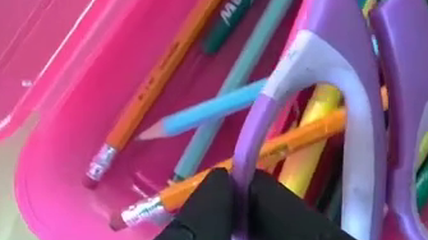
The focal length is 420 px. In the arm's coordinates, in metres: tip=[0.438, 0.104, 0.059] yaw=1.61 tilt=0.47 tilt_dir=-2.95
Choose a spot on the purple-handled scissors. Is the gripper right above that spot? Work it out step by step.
Purple-handled scissors: at (396, 78)
Going straight down, the gripper lands at: (244, 185)
Gap right in the image ≈ 0.035 m
Gap up in the image ≈ 0.027 m
Image right, in the arm's axes = (cos(yaw), sin(yaw)) = (cos(1.61), sin(1.61)) = (-0.039, 0.999)
Image up, in the arm's axes = (-sin(yaw), cos(yaw)) = (-0.999, -0.039)
Move = gap right · image right + gap up · image up = 0.035 · (-0.039, 0.999) + 0.027 · (-0.999, -0.039) = (-0.028, 0.034) m
New position = tip + move = (0.438, 0.104) + (-0.028, 0.034) = (0.410, 0.138) m
Distance to move = √((-0.028)² + 0.034²) = 0.044 m
Lined up (within 0.02 m)? 0.044 ≥ 0.02, so no
